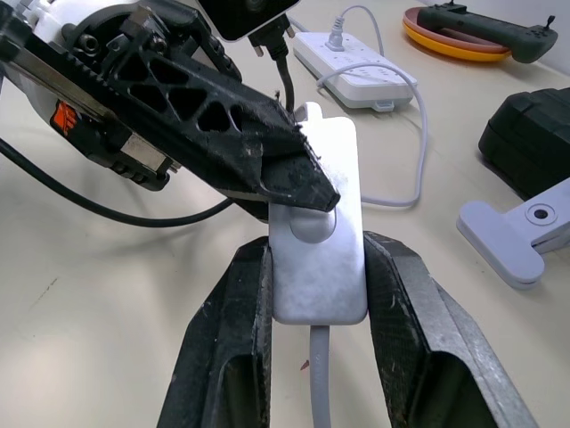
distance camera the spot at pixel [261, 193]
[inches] 3.6 in
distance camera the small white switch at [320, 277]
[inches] 3.5 in
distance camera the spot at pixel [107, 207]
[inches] 9.8 in
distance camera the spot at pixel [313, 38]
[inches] 17.8 in
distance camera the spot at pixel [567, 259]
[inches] 10.6 in
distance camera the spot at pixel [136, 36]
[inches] 3.7 in
